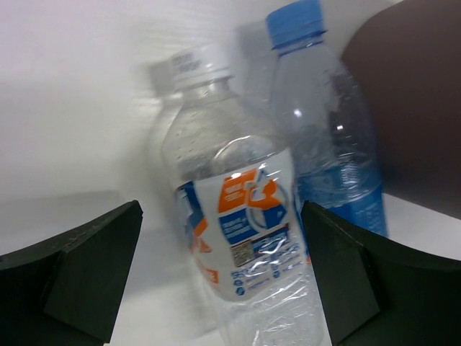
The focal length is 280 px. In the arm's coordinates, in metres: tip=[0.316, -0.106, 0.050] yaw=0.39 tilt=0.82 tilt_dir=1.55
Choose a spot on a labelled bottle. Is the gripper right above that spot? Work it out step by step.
Labelled bottle: pixel (242, 238)
Going straight down, the gripper lands at: (220, 208)
Error right in the picture ≈ 0.005 m
Error up in the picture ≈ -0.012 m
Picture right, in the arm's axes = (cos(yaw), sin(yaw)) = (cos(0.39), sin(0.39)) = (0.925, 0.380)
Picture up, in the arm's axes = (-sin(yaw), cos(yaw)) = (-0.380, 0.925)
Move = error right × picture right + error up × picture up = 0.005 × (0.925, 0.380) + (-0.012) × (-0.380, 0.925) = (0.009, -0.009) m
New position = tip + move = (0.316, -0.106) + (0.009, -0.009) = (0.325, -0.115) m
Length of the move = √(0.009² + (-0.009)²) = 0.013 m
Lined up (within 0.02 m)? 0.013 < 0.02, so yes
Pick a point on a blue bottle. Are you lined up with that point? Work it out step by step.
Blue bottle: pixel (330, 144)
Going straight down, the gripper lands at: (220, 208)
Error right in the picture ≈ 0.070 m
Error up in the picture ≈ 0.032 m
Picture right, in the arm's axes = (cos(yaw), sin(yaw)) = (cos(0.39), sin(0.39)) = (0.925, 0.380)
Picture up, in the arm's axes = (-sin(yaw), cos(yaw)) = (-0.380, 0.925)
Move = error right × picture right + error up × picture up = 0.070 × (0.925, 0.380) + 0.032 × (-0.380, 0.925) = (0.053, 0.056) m
New position = tip + move = (0.316, -0.106) + (0.053, 0.056) = (0.369, -0.050) m
Length of the move = √(0.053² + 0.056²) = 0.077 m
Lined up (within 0.02 m)? 0.077 ≥ 0.02, so no
